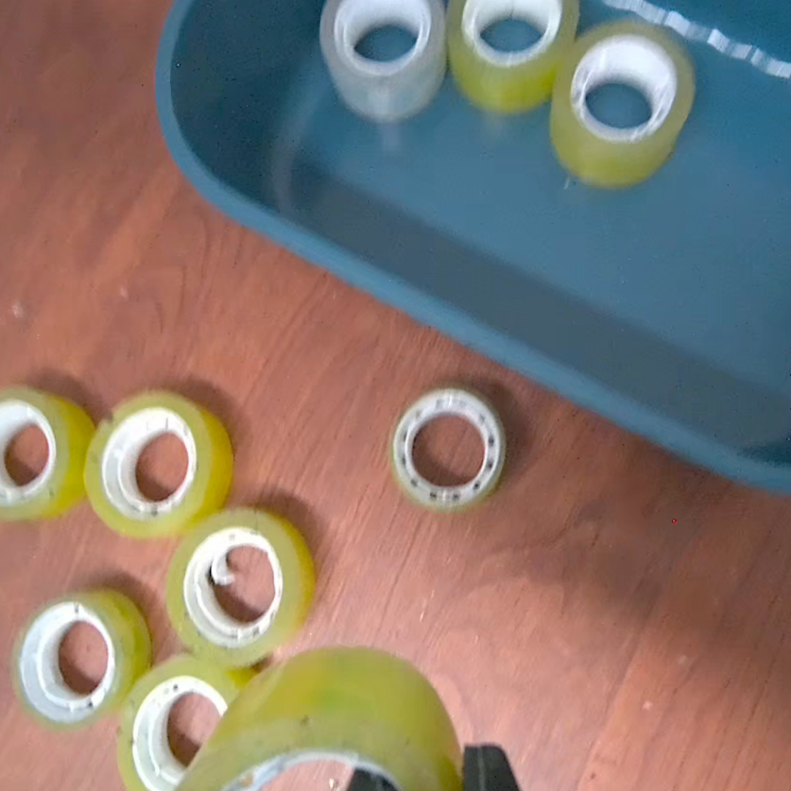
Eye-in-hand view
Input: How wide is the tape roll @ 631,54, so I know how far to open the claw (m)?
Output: 0.046
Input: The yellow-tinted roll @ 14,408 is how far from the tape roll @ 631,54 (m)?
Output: 0.254
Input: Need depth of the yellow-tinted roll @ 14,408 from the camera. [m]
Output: 0.234
